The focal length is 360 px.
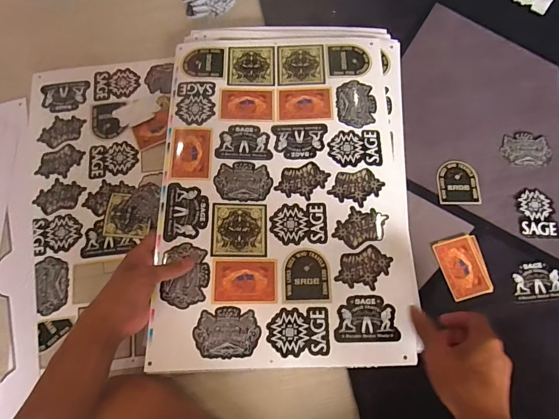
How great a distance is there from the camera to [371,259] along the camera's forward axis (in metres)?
0.475

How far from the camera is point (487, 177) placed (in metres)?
0.543

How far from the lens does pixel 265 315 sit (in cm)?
45.5

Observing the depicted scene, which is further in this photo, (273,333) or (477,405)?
(273,333)

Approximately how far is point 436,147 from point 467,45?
0.671 ft

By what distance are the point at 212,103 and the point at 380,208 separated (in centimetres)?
28.7

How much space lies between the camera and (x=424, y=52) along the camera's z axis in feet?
1.996

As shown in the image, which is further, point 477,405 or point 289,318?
point 289,318

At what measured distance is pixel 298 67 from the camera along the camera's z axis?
562mm

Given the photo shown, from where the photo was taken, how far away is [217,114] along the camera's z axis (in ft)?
1.751

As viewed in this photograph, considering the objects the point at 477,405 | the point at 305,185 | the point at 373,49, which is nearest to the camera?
the point at 477,405

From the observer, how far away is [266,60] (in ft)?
1.863

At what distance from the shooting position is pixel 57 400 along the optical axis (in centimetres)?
33.5

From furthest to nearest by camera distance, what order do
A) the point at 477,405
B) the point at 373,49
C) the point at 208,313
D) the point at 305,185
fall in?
the point at 373,49 > the point at 305,185 > the point at 208,313 > the point at 477,405

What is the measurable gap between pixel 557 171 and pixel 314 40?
41.8cm

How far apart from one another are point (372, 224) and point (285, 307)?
15.9 centimetres

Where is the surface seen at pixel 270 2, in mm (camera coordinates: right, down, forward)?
(-17, -367, 647)

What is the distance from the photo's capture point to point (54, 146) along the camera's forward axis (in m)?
0.570

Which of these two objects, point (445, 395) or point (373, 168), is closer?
point (445, 395)

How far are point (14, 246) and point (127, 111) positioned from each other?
0.258 m

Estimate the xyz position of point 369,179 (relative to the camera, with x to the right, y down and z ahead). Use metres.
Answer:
(0.125, -0.041, 0.506)

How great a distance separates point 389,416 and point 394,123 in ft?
1.347

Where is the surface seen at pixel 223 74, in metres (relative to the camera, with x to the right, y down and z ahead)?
(-0.086, -0.206, 0.556)
